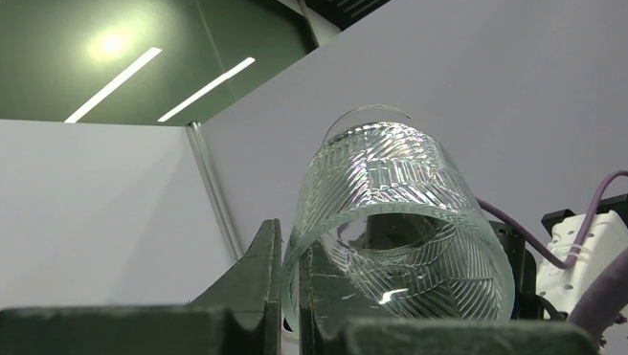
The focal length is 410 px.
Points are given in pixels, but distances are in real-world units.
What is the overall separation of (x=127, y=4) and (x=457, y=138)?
119.6 centimetres

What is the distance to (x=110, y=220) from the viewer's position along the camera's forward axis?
2.674 ft

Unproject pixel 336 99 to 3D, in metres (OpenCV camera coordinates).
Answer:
(0.048, -0.175, 0.931)

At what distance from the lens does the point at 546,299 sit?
1.244ft

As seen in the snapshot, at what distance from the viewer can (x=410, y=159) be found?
0.140m

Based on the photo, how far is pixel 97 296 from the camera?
73.9 centimetres

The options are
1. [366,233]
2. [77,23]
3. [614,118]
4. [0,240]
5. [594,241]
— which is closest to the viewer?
[366,233]

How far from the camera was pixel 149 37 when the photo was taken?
4.642 ft

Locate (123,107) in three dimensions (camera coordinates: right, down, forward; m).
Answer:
(-0.572, -0.210, 1.208)

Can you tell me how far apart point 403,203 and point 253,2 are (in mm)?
2300

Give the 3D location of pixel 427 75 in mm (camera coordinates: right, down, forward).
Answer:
(224, -204, 836)

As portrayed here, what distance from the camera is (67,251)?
2.362ft

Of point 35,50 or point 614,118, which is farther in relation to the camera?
point 35,50

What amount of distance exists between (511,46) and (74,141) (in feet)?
2.820

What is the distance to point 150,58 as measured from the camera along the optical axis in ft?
4.537

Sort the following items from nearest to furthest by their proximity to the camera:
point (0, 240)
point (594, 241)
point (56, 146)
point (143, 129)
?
1. point (594, 241)
2. point (0, 240)
3. point (56, 146)
4. point (143, 129)

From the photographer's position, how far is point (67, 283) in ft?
2.292

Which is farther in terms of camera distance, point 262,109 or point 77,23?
point 77,23

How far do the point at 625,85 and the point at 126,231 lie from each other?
0.945m

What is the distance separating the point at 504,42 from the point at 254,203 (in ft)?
2.166

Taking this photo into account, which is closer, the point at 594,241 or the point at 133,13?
the point at 594,241

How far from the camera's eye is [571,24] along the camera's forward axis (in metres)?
0.724

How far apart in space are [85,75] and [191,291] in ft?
2.287
